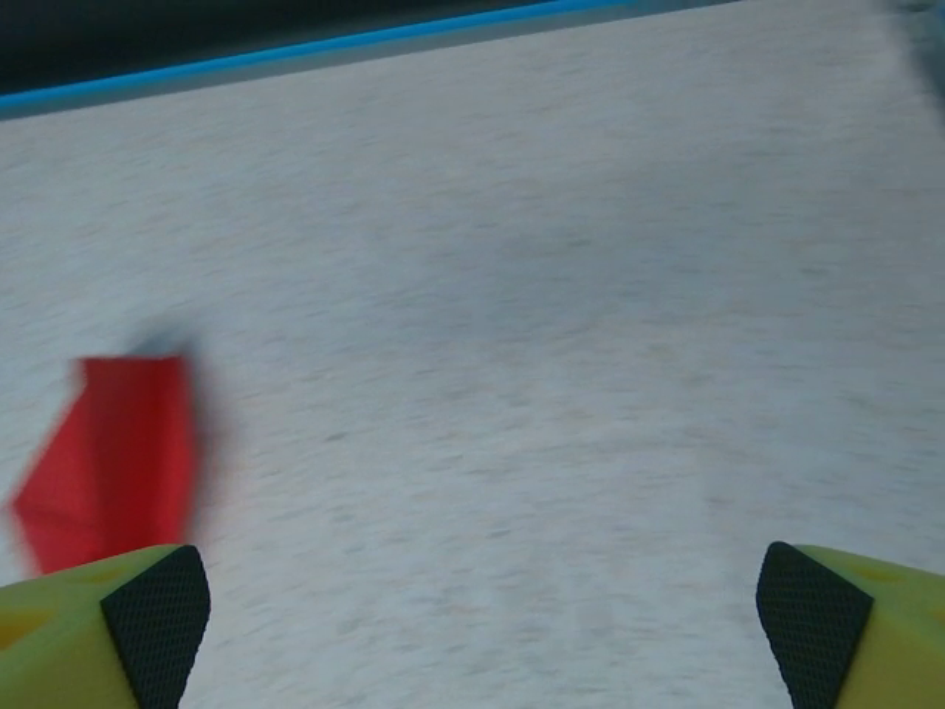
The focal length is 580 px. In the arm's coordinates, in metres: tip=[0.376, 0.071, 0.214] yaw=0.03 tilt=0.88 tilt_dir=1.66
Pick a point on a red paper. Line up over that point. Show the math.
Red paper: at (107, 491)
Going straight down, the gripper lands at: (515, 602)
Gap right in the image ≈ -0.204 m
Gap up in the image ≈ 0.053 m
Image right, in the arm's axes = (cos(yaw), sin(yaw)) = (cos(0.03), sin(0.03)) = (1.000, 0.030)
Image up, in the arm's axes = (-sin(yaw), cos(yaw)) = (-0.030, 1.000)
Move = gap right · image right + gap up · image up = -0.204 · (1.000, 0.030) + 0.053 · (-0.030, 1.000) = (-0.206, 0.047) m
New position = tip + move = (0.376, 0.071) + (-0.206, 0.047) = (0.170, 0.118) m
Length of the move = √((-0.206)² + 0.047²) = 0.211 m
Lined up already (within 0.02 m)? 0.211 ≥ 0.02, so no
